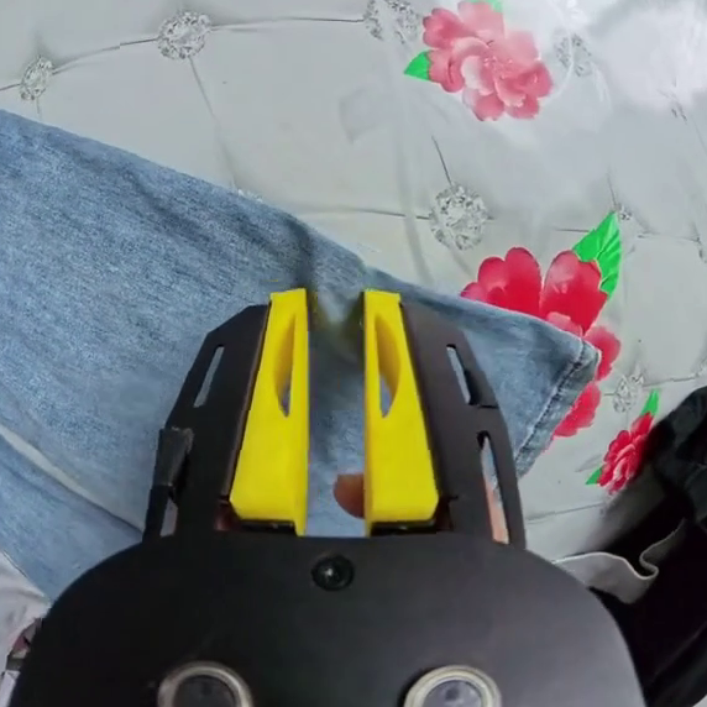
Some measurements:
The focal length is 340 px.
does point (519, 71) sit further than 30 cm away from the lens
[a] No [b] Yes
[a]
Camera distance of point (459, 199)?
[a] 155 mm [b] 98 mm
[a]
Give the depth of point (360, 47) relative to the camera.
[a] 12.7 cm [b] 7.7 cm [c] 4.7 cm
[a]
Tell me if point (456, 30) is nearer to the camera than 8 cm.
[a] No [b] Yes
[a]
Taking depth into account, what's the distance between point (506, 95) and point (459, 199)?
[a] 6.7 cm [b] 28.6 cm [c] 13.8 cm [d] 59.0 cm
[a]
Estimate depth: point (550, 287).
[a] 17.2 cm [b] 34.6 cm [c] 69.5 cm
[a]
